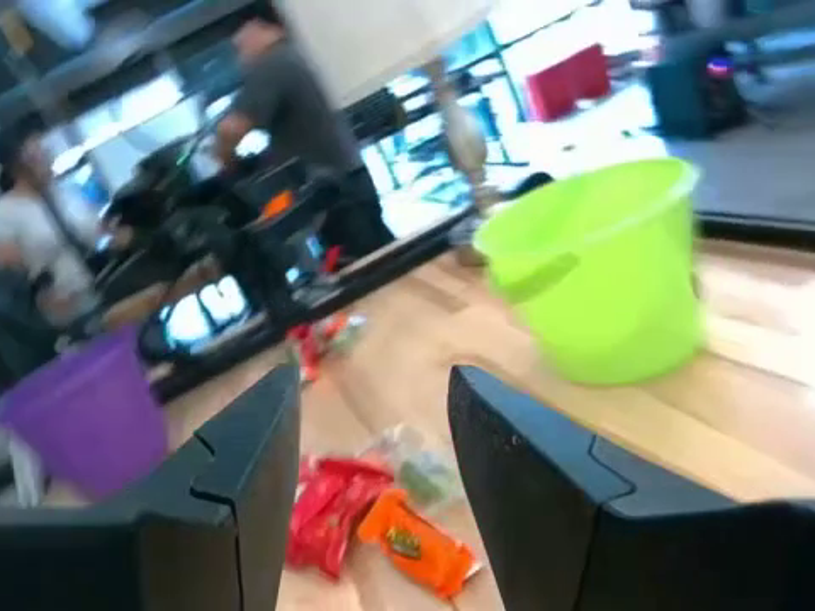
- How should the TCP move vertically in its camera image, up or down, to point straight at the orange packet at x=428, y=554?
- Down.
- Depth to the orange packet at x=428, y=554, please.
- 29.8 centimetres.
- Is the orange packet at x=428, y=554 left or right of the robot hand?
- Right.
